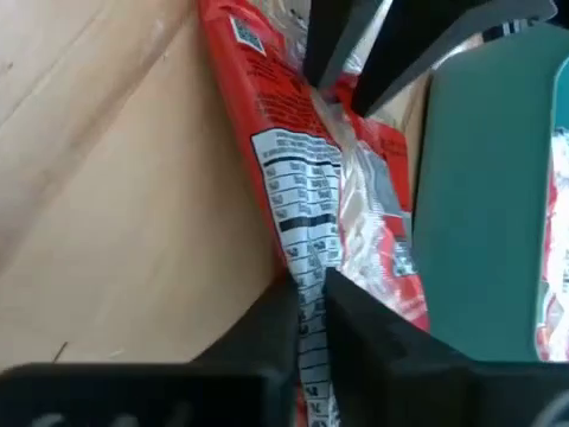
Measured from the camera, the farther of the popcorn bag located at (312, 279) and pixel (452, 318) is pixel (452, 318).
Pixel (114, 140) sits 9.2 cm from the camera.
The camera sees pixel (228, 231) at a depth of 12.4 cm.
